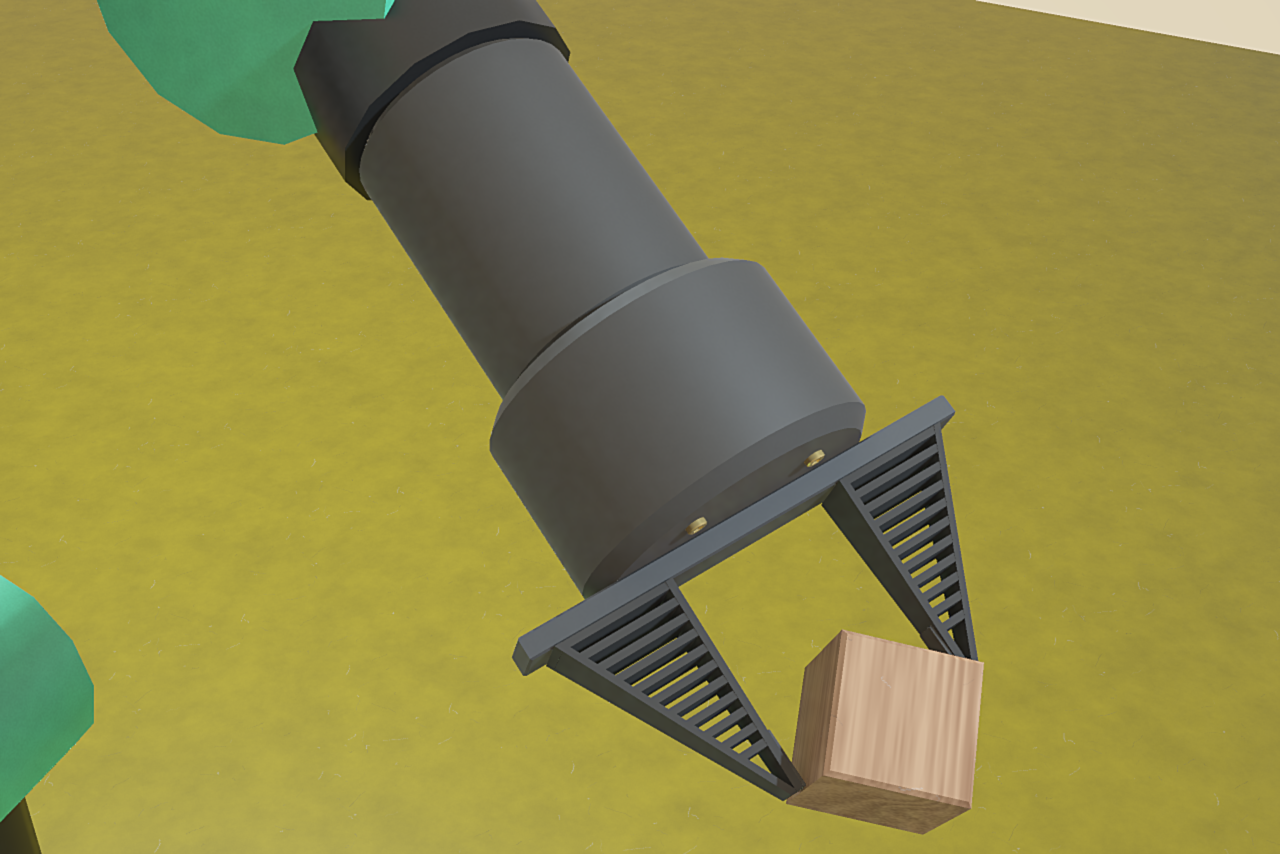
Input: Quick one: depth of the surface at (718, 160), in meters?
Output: 3.63 meters
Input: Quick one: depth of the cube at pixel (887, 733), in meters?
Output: 0.34 meters
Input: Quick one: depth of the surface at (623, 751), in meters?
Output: 2.06 meters
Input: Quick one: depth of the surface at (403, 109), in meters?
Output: 0.38 meters
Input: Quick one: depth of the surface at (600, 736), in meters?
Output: 2.08 meters
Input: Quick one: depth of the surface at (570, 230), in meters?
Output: 0.37 meters
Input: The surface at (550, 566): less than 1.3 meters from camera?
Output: no
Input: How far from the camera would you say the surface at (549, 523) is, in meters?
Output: 0.37 meters
